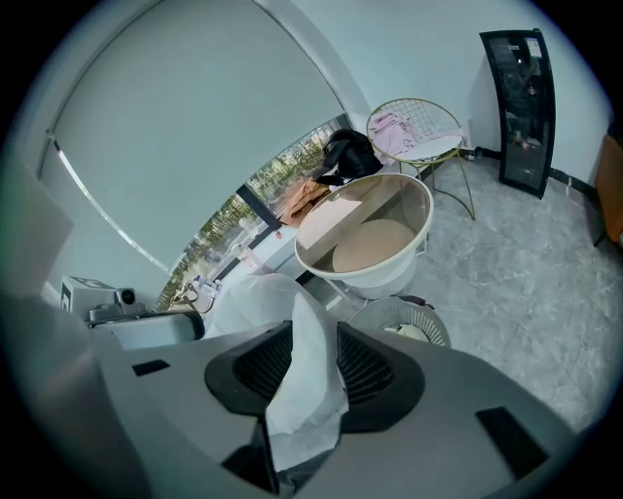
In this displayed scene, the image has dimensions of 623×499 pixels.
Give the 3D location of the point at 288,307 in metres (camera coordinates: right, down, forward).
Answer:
(-0.114, 0.246, 0.626)

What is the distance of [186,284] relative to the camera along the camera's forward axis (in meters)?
0.972

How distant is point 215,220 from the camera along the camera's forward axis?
1150mm

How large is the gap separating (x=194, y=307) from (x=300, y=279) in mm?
857

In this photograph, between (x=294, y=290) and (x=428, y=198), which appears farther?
(x=294, y=290)

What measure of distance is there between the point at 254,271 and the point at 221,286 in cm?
42.7

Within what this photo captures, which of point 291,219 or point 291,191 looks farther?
point 291,191

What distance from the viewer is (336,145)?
733 mm

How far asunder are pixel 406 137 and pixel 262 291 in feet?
3.718

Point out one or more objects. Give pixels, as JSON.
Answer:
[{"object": "basket", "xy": [401, 322]}]

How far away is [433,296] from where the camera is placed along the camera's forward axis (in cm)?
58.7

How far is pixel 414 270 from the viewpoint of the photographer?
0.669m

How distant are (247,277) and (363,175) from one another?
921mm

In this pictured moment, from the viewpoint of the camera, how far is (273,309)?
66.6 cm

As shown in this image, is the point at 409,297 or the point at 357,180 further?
the point at 357,180

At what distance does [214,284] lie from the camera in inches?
40.33

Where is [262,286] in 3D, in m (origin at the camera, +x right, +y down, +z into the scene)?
(-0.268, 0.175, 0.726)

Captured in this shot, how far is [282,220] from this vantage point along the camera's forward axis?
39.62 inches
